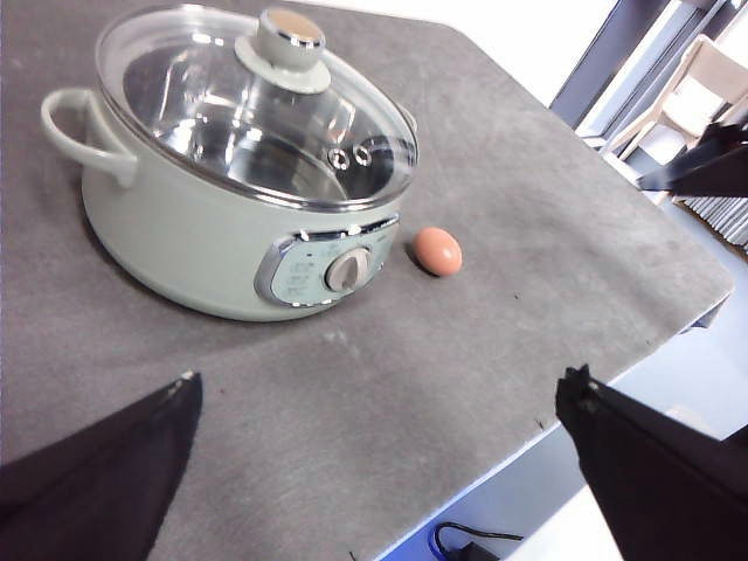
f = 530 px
1. I'm trying to figure out where the egg is compared to the tips of the gripper fingers. Can you give me x, y, z in centimeters? The axes follow the camera: x forward, y left, z up.
[41.6, -5.7, 5.8]
2. Along the camera's axes (x forward, y left, z up), how many centimeters is the knob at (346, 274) from the gripper's fingertips in x, in y, and in z? Make each value positive if it lies on that axis's positive side of the fingertips.
[26.2, 2.7, 3.2]
